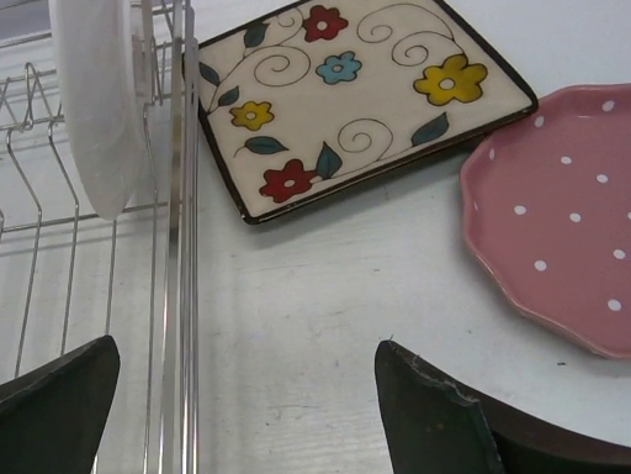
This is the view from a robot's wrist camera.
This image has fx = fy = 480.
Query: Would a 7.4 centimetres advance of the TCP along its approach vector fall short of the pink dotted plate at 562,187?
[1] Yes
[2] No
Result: [1]
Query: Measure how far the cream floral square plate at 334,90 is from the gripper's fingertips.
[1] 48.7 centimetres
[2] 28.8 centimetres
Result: [2]
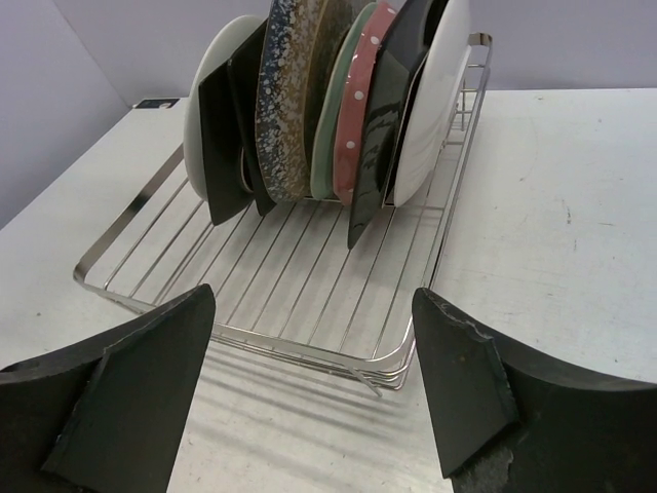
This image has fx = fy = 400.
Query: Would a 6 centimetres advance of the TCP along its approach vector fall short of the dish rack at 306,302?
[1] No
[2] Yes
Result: [2]
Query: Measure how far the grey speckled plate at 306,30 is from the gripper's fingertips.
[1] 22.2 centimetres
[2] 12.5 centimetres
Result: [1]
